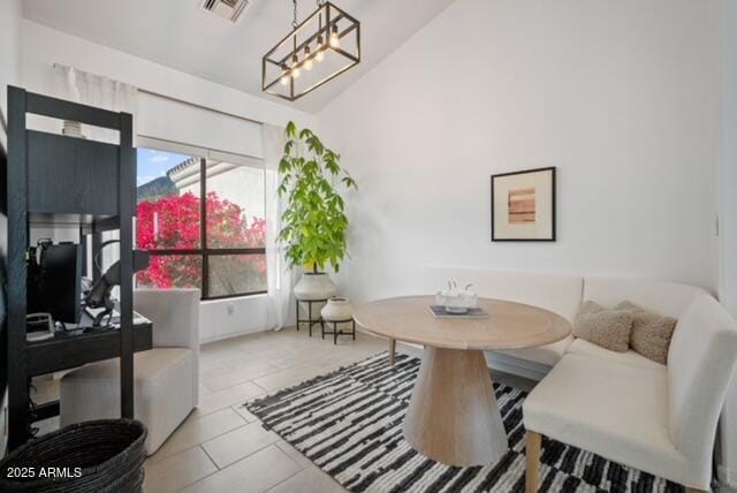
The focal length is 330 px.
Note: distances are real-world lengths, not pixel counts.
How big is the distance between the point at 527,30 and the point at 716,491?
319 centimetres

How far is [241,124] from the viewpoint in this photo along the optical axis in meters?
3.87

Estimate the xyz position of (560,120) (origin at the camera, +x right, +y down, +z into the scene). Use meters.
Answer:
(1.52, -1.00, 2.63)

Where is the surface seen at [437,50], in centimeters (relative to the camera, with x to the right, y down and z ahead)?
(70, -199, 335)

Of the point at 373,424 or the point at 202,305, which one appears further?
the point at 202,305

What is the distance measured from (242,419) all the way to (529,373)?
2214mm

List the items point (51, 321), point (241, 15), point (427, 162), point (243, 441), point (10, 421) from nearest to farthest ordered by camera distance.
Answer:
point (10, 421)
point (51, 321)
point (243, 441)
point (241, 15)
point (427, 162)

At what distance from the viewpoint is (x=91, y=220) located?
1879 millimetres

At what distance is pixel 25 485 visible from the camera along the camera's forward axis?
35.7 inches

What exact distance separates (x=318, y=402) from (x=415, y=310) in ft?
3.24

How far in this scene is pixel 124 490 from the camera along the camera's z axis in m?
1.06

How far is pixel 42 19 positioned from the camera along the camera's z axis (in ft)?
8.35

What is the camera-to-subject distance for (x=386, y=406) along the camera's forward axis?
7.29 ft

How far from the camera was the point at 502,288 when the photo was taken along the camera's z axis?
9.14ft

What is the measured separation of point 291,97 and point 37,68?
6.47ft

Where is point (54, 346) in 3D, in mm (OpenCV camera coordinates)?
(-1297, 412, 1365)

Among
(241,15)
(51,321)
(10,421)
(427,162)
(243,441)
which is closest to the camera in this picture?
(10,421)

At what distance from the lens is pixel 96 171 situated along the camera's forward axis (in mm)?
1417

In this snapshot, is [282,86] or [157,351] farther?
[282,86]

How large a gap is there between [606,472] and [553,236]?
1644mm

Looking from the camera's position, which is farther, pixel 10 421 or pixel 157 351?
pixel 157 351

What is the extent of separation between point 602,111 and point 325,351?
3114 mm

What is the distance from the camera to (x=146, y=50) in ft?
9.78
